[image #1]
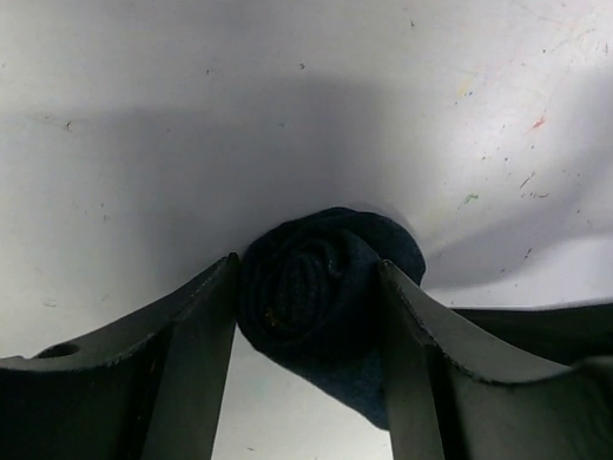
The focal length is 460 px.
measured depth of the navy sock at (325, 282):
5.5 in
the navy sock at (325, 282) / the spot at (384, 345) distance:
1.0 in
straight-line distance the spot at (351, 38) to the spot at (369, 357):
3.7 in
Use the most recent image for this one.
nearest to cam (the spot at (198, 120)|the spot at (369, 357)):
The spot at (198, 120)
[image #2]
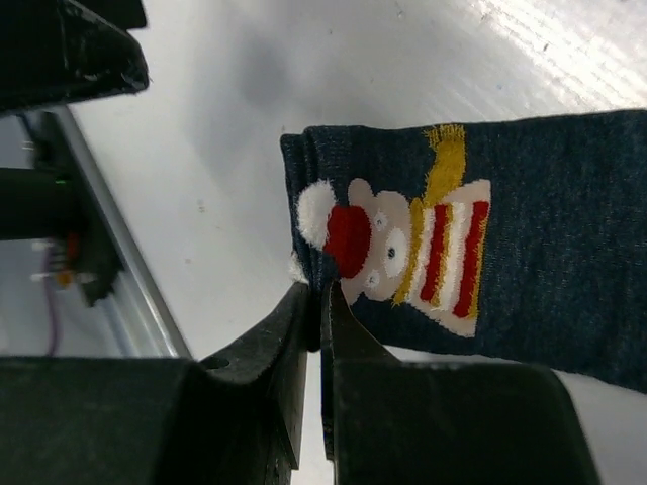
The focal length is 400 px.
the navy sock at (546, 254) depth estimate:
4.8 in
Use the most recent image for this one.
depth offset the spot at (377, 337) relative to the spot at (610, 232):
1.7 in
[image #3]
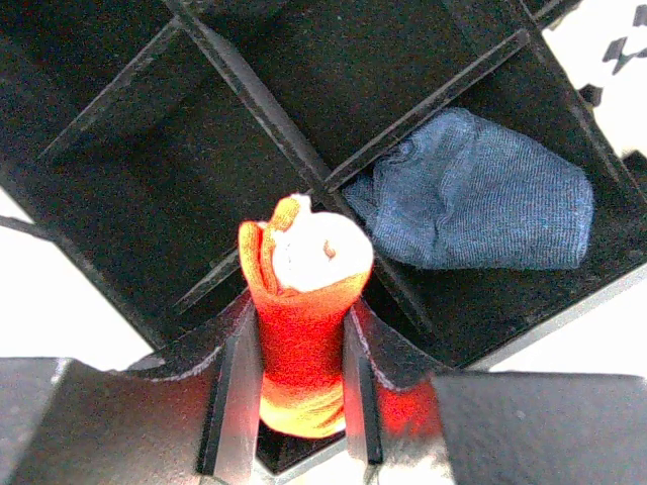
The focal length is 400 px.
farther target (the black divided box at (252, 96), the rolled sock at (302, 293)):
The black divided box
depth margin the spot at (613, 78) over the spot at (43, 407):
3.8 in
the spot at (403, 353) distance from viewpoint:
3.3 in
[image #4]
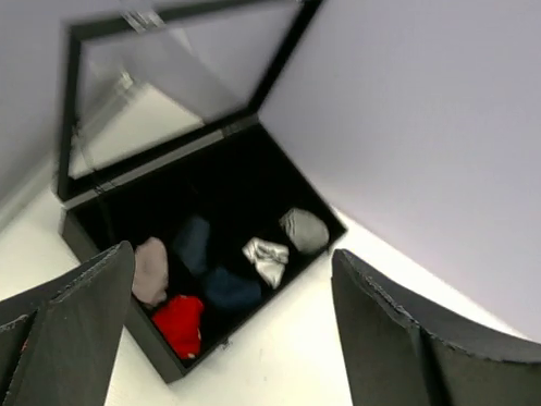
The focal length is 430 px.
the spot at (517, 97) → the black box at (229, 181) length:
15.9 in
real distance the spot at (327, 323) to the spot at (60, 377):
24.6 in
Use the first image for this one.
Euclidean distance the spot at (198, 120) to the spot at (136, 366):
2.7 in
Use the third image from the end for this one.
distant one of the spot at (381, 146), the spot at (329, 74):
The spot at (329, 74)
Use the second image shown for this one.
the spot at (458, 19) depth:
5.7 in
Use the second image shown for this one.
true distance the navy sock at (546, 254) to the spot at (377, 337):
2.6 in
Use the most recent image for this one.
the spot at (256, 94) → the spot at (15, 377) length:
25.4 in
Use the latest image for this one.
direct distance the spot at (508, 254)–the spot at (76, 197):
27.3 in
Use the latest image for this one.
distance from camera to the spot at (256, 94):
26.9 in
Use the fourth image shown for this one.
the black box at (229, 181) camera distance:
25.9 in
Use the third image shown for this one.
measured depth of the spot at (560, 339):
8.1 in
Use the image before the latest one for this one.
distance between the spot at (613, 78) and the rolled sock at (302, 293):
4.8 in
